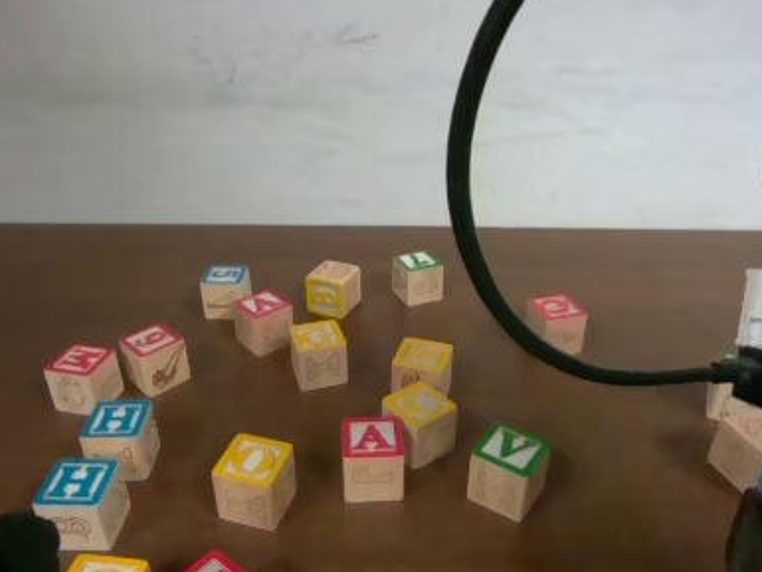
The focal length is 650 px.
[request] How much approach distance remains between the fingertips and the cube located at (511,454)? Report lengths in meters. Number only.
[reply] 0.176
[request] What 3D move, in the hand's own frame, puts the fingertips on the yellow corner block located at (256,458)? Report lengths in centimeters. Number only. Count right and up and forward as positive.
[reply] [-5.5, -12.5, 17.5]
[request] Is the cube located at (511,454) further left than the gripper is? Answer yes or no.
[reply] No.
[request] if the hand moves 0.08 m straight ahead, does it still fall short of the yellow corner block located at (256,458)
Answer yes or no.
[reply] Yes.
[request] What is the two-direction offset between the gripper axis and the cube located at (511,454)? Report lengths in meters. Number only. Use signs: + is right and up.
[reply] [0.067, -0.123]
